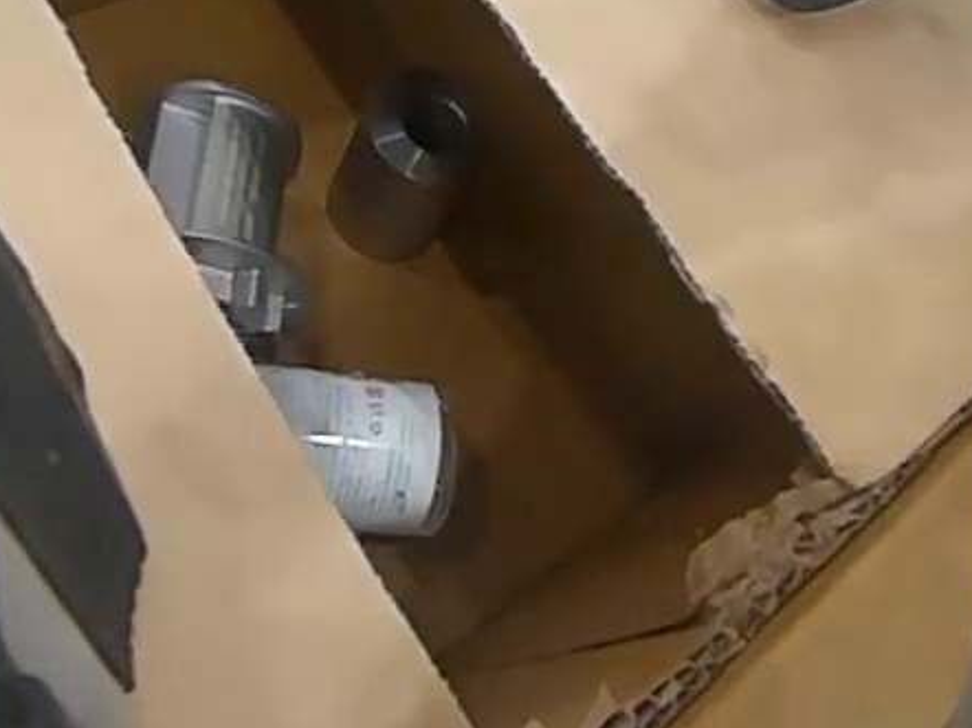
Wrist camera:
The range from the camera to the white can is 9.9 inches.
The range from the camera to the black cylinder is 11.3 inches.
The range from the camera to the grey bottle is 10.7 inches.
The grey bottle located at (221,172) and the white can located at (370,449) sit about 3.2 inches from each other.
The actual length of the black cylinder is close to 2.3 inches.
